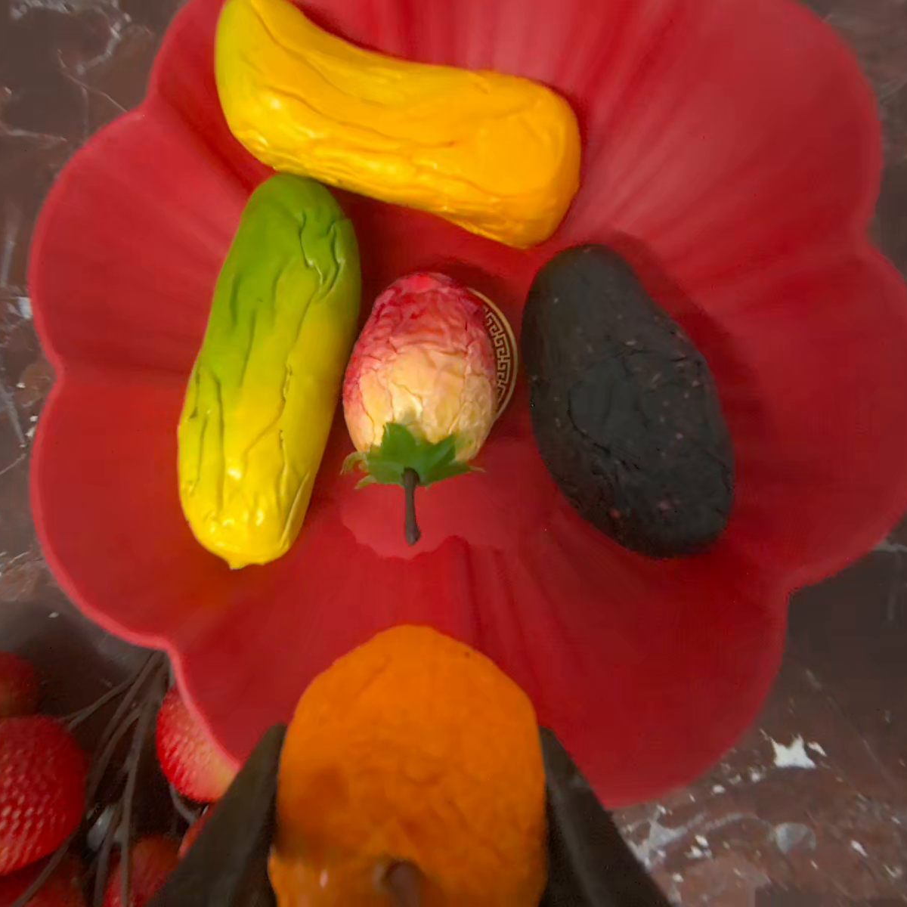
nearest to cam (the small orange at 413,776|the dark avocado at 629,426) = small orange
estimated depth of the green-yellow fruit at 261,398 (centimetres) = 15
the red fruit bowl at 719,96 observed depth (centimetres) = 15
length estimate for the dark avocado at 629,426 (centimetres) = 9
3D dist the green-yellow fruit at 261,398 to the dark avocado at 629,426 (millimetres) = 102
